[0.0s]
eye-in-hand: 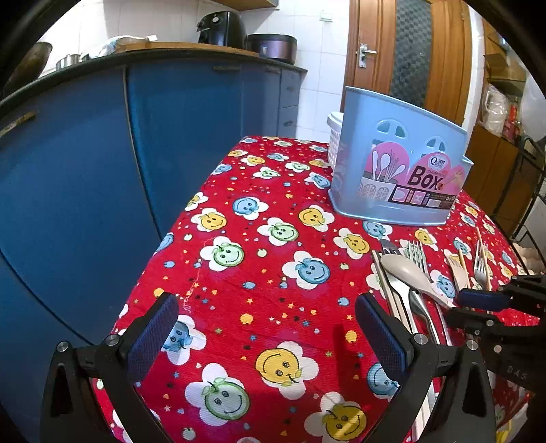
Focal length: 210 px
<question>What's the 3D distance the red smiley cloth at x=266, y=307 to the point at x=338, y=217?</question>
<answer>About 13.7 cm</answer>
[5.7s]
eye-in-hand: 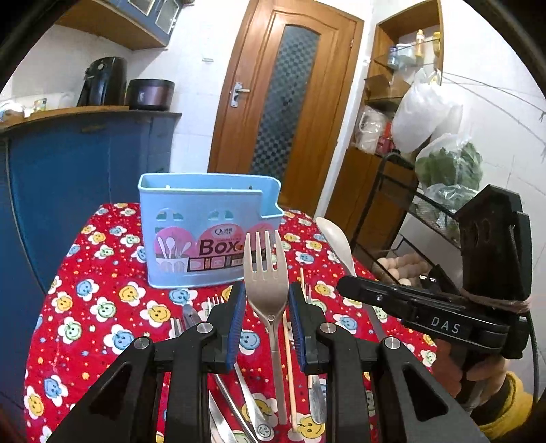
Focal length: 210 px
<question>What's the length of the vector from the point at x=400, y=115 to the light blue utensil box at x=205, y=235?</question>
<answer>About 81.4 cm</answer>
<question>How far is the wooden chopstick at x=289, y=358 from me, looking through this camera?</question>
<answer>About 20.8 cm</answer>
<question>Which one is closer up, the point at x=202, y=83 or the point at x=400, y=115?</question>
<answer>The point at x=400, y=115</answer>
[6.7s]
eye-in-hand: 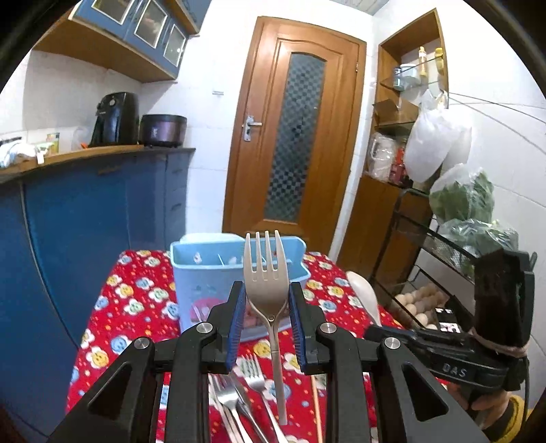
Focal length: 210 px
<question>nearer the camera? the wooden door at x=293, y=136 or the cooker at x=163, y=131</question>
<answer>The cooker</answer>
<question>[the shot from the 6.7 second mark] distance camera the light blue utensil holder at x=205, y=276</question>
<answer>About 22.6 cm</answer>
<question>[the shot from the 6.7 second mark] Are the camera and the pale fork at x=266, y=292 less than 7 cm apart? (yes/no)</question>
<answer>No</answer>
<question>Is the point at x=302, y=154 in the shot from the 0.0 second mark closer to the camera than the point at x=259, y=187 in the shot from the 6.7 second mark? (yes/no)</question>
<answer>Yes</answer>
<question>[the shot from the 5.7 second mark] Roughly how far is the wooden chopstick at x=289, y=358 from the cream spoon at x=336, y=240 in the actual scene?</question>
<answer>About 14.3 cm</answer>
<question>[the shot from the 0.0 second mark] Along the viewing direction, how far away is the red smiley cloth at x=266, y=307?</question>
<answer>About 14.6 cm</answer>
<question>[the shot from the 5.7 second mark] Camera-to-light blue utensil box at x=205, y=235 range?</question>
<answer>About 24.2 cm</answer>
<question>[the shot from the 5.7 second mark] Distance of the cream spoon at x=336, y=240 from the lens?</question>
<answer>About 17.6 cm</answer>
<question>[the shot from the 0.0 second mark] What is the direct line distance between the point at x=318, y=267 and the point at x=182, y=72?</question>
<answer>About 56.1 cm</answer>
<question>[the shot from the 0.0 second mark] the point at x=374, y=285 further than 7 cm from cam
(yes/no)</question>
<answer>Yes</answer>
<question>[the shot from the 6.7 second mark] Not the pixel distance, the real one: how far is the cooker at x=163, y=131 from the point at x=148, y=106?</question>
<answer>About 49.3 cm</answer>
